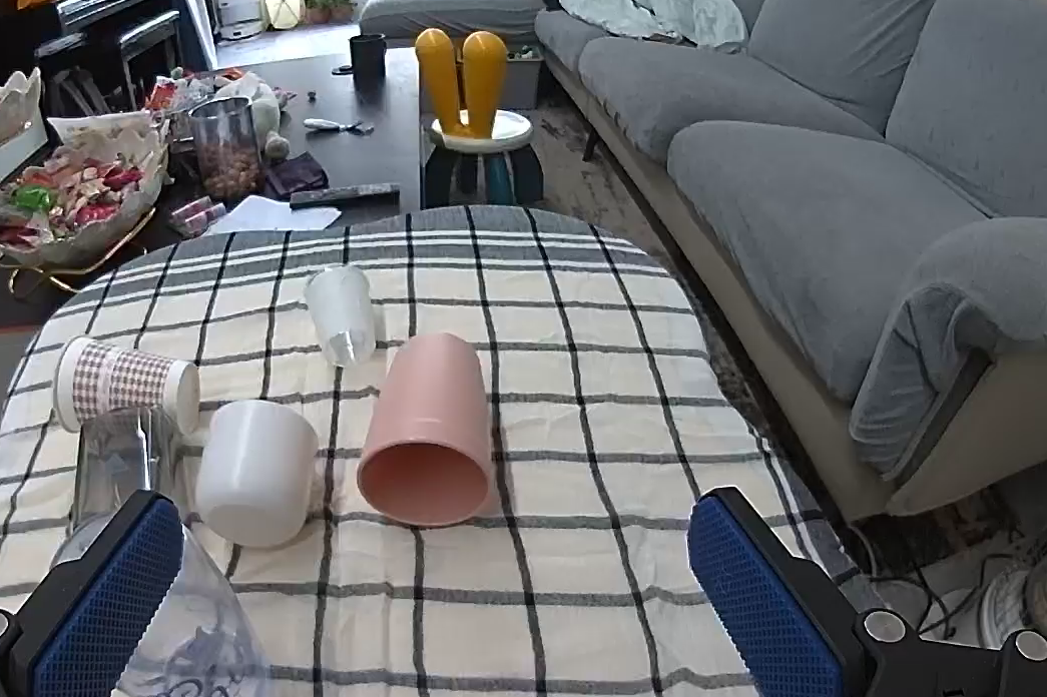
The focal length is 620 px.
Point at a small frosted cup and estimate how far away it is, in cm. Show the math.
Position in the image: (339, 312)
Edges: (327, 266), (362, 364)
Size in pixels = sqrt((362 - 327)**2 + (364 - 266)**2) = 104 px
Physical size ~ 8.2 cm
Distance from the camera = focal length * physical size / size in pixels = 620 * 8.2 / 104 = 48.9 cm
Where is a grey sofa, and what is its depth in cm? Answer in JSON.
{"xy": [927, 151], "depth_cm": 98.7}
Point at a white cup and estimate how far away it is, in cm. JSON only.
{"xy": [262, 471], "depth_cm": 31.7}
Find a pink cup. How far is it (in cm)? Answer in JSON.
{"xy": [427, 442], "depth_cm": 30.9}
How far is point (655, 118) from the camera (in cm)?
120.8
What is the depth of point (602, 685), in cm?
26.1
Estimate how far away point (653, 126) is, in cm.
120.8
